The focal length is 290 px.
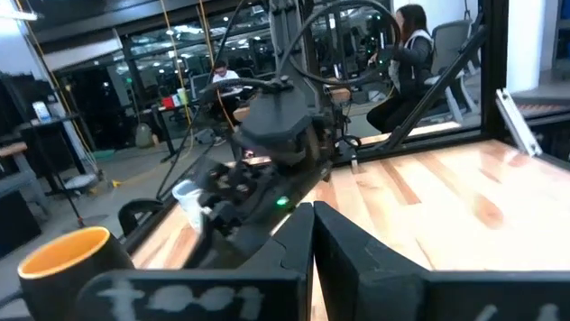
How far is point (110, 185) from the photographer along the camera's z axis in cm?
361.3

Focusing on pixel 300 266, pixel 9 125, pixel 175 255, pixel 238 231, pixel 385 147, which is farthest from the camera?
pixel 9 125

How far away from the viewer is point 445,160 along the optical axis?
0.589 meters

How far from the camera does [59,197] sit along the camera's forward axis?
3.441 metres

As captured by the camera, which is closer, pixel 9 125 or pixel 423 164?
pixel 423 164

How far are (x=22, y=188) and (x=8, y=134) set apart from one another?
53.8cm

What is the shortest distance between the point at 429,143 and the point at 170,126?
3908mm

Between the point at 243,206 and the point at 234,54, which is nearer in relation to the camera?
the point at 243,206

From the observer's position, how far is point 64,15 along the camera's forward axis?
3.937 metres

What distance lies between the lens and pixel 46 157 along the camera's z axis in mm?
3221

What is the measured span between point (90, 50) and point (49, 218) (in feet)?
8.036

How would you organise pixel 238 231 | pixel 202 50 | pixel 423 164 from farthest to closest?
pixel 202 50, pixel 423 164, pixel 238 231

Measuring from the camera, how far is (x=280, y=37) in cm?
38.7

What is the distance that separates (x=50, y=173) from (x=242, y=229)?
13.137 ft

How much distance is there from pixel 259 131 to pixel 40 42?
519.6 centimetres

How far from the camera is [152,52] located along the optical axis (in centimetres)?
420.4

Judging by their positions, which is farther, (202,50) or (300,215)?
(202,50)

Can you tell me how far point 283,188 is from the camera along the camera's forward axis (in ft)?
0.999

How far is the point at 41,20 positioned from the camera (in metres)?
3.910

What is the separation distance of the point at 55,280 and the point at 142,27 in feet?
15.350

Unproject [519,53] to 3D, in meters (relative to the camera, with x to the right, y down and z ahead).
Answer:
(2.692, -1.229, 3.307)

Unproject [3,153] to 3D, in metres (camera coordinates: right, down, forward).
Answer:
(-2.441, -0.058, 2.529)

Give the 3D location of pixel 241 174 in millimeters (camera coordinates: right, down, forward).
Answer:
(-42, 14, 283)
